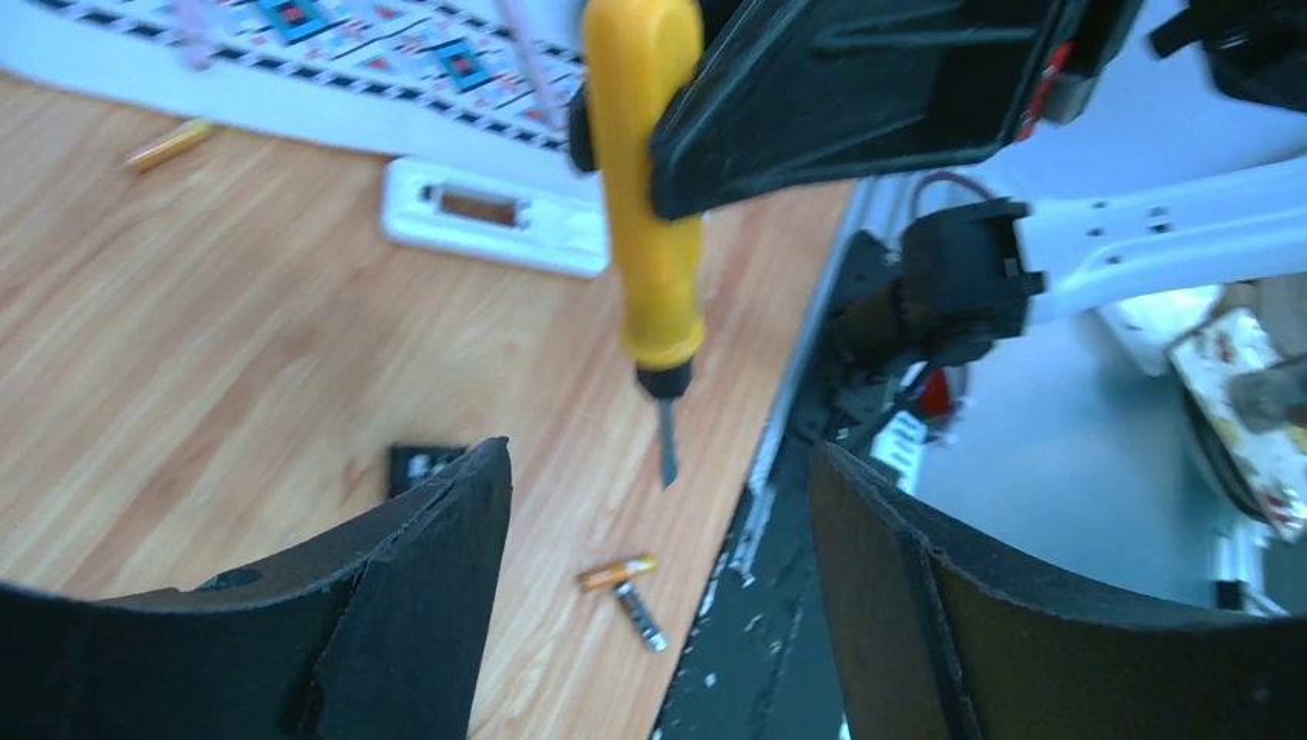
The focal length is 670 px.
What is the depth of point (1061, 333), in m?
0.65
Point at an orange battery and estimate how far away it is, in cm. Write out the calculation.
Position in the image: (606, 577)
Opposite edges: (581, 584), (655, 562)
Span in pixels = sqrt((655 - 581)^2 + (584 - 562)^2) = 77 px
Actual span ≈ 4.4 cm
Depth = focal length * actual span / span in pixels = 670 * 4.4 / 77 = 38.3 cm
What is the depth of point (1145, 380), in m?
0.70
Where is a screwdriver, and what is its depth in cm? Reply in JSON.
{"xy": [641, 34], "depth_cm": 9.2}
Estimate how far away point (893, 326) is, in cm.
44.8
